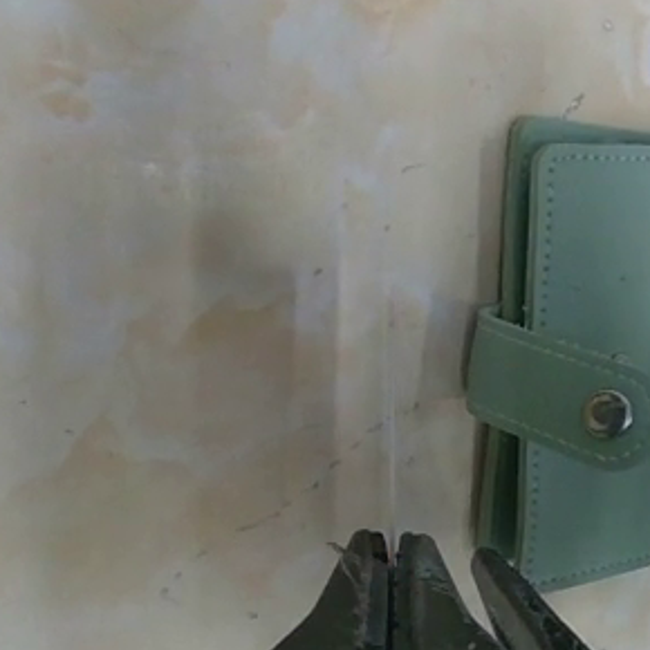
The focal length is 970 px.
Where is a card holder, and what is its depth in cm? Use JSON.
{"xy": [565, 350], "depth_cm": 19.7}
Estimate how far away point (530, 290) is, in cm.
21.0
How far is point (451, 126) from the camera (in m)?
0.202
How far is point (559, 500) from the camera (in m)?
0.227
